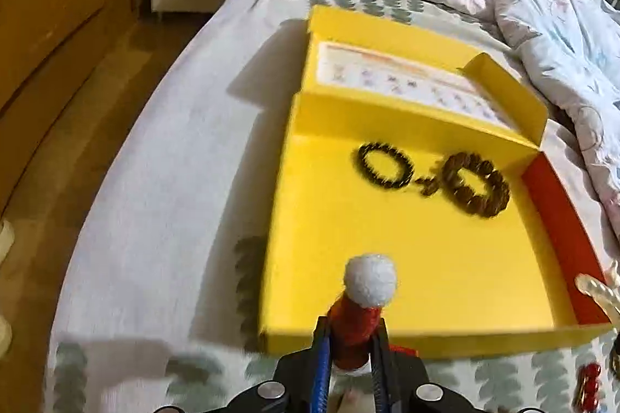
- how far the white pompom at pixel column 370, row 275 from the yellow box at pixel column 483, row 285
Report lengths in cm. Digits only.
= 26
